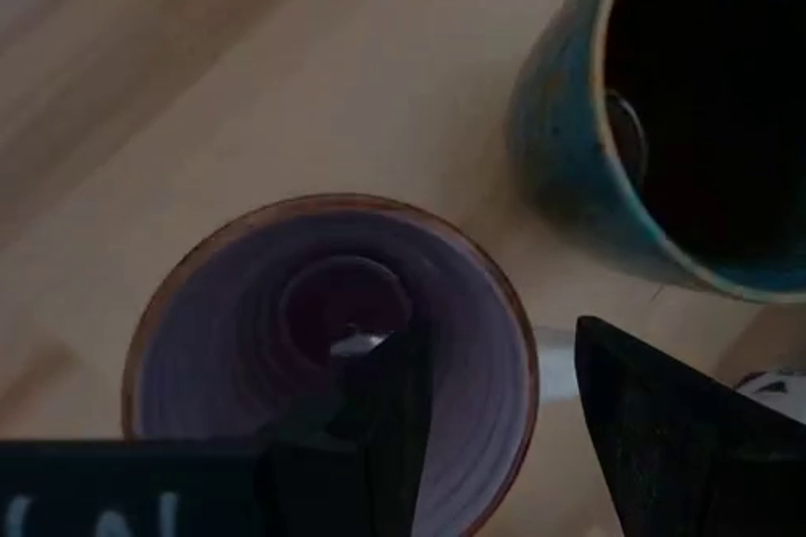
- claw alignment to the blue mug seen at (x=734, y=104): Right: 9 centimetres; up: 4 centimetres.
- forward gap from fingertips along the approach axis to the blue mug seen at (x=734, y=104): 9 centimetres.
